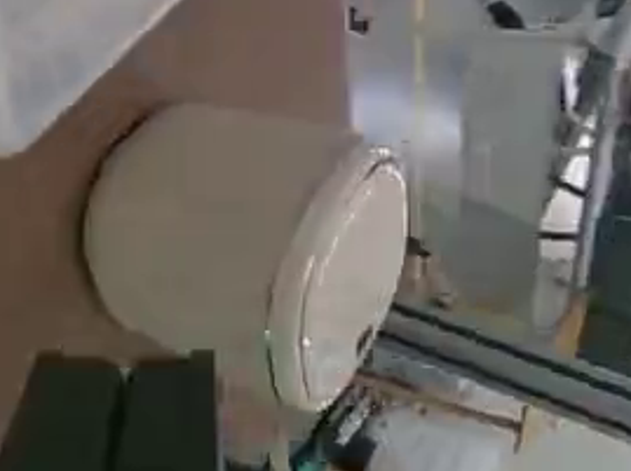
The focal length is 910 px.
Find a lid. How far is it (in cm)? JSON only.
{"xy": [341, 270], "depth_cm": 42.9}
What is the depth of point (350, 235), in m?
0.431
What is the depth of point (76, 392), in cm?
13.0
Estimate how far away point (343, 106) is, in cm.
75.3
